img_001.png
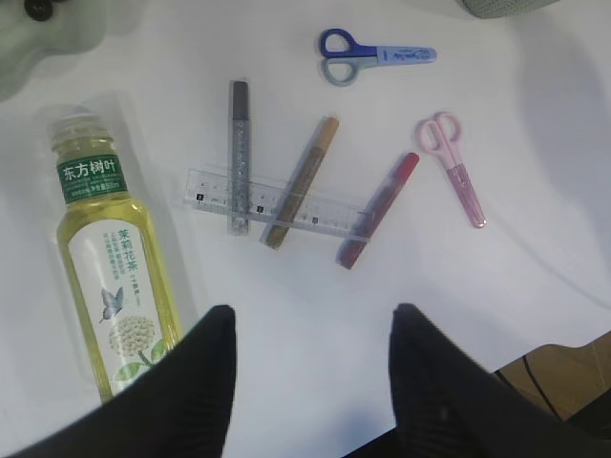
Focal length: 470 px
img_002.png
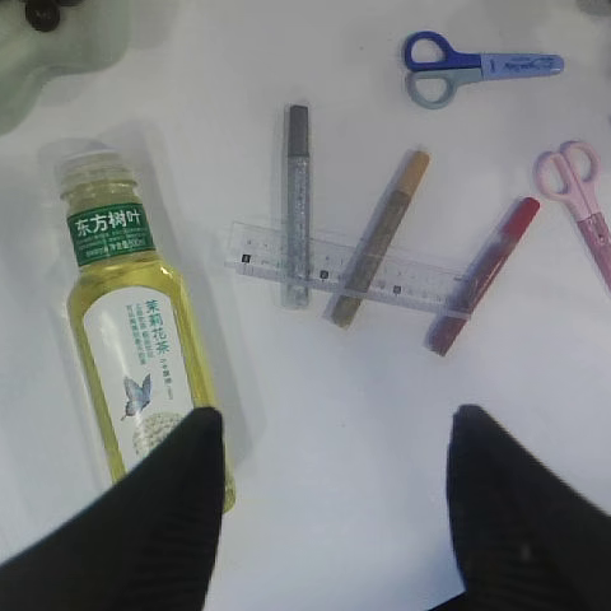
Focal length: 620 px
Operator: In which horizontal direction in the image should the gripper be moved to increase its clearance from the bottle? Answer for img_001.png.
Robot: right
